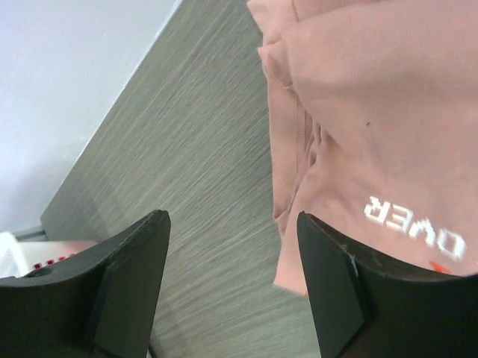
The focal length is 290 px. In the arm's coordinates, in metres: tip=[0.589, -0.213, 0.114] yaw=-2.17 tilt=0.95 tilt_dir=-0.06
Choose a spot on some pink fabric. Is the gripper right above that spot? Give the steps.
Pink fabric: pixel (372, 80)
Where the gripper would land: (294, 197)
Gap right in the picture ≈ 0.055 m
Gap up in the picture ≈ 0.068 m
Picture right, in the arm's axes = (cos(yaw), sin(yaw)) = (cos(-2.17), sin(-2.17)) = (-0.564, -0.826)
Picture up, in the arm's axes = (-sin(yaw), cos(yaw)) = (0.826, -0.564)
Move = gap right × picture right + gap up × picture up = 0.055 × (-0.564, -0.826) + 0.068 × (0.826, -0.564) = (0.025, -0.084) m
New position = tip + move = (0.589, -0.213) + (0.025, -0.084) = (0.614, -0.297) m
Length of the move = √(0.025² + (-0.084)²) = 0.088 m
Lined up (within 0.02 m)? 0.088 ≥ 0.02, so no
